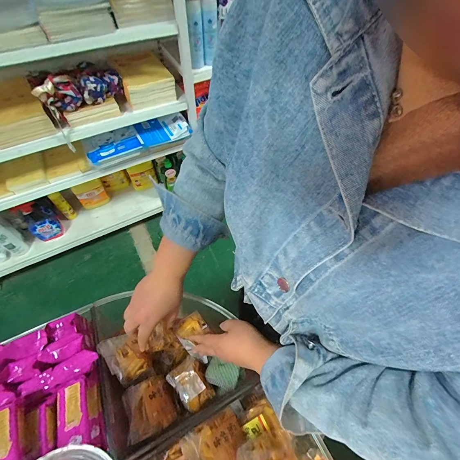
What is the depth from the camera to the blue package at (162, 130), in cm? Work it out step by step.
Opposite edges: (138, 138), (188, 124)
Physical span across the line of sight ≈ 23.3 cm
Span in pixels = √((188 − 138)² + (138 − 124)²) = 52 px
Focal length ≈ 260 px
Depth = focal length × physical span / span in pixels = 260 × 23.3 / 52 = 116.5 cm
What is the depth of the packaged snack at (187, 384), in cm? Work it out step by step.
Opposite edges: (179, 364), (205, 403)
Physical span across the line of sight ≈ 9.1 cm
Span in pixels = √((205 − 179)² + (403 − 364)²) = 47 px
Depth = focal length × physical span / span in pixels = 260 × 9.1 / 47 = 50.3 cm
